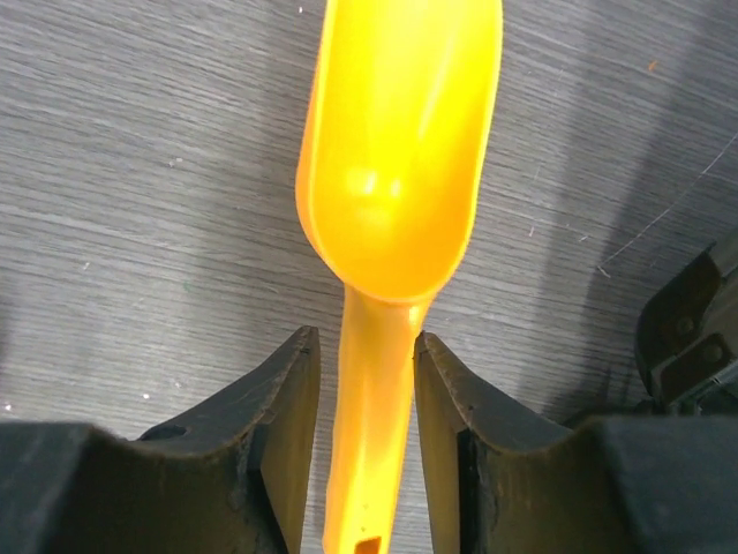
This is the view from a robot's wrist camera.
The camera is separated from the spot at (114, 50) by 17 centimeters.
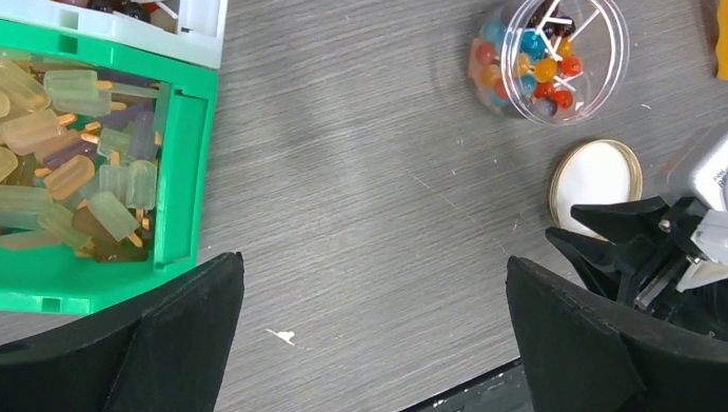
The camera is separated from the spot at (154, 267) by 25 centimeters.
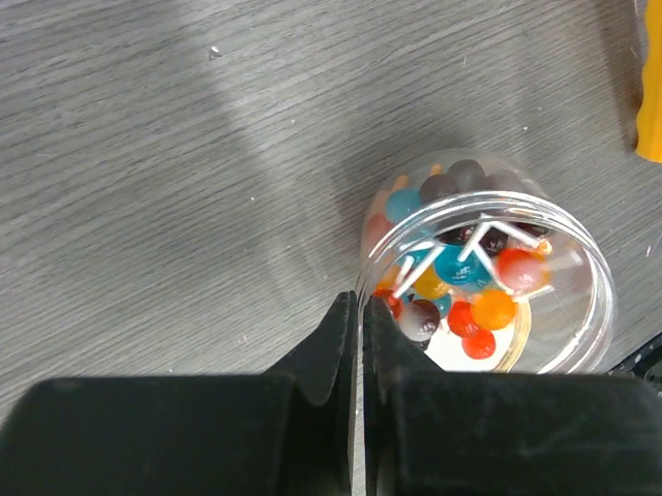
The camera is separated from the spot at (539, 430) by 3 centimeters.
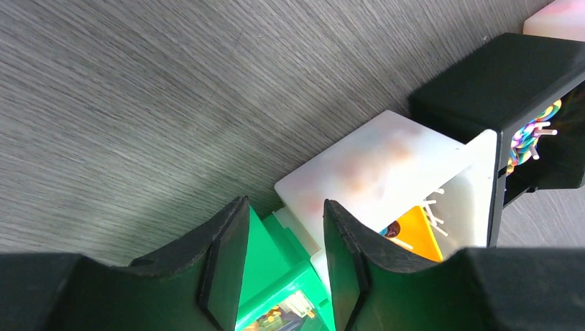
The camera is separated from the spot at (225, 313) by 10 centimeters.
